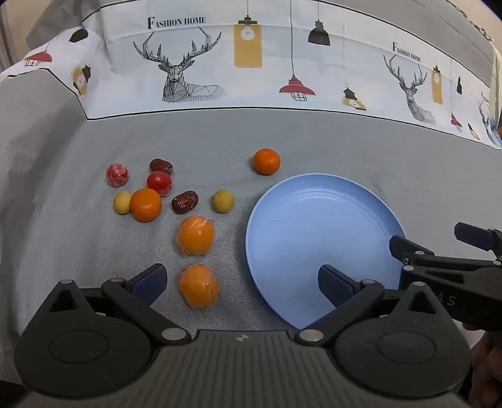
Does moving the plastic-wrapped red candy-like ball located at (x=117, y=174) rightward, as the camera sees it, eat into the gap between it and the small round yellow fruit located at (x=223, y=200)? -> yes
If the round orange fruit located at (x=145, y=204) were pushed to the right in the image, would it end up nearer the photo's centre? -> yes
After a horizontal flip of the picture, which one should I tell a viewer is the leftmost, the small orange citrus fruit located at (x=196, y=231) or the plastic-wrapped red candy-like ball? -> the small orange citrus fruit
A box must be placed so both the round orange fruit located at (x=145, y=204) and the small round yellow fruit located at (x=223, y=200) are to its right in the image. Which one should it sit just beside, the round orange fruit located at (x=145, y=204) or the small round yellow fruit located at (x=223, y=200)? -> the round orange fruit
